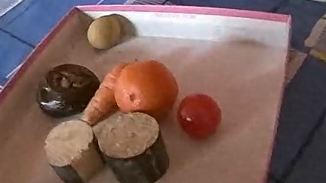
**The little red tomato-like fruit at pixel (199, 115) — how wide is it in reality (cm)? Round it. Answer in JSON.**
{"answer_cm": 3}

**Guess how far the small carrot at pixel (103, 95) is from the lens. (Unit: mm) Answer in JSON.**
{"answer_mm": 242}

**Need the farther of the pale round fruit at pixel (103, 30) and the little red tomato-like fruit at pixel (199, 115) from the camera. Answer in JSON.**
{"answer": "pale round fruit"}

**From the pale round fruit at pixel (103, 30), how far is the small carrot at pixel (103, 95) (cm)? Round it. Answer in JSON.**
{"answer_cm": 7}

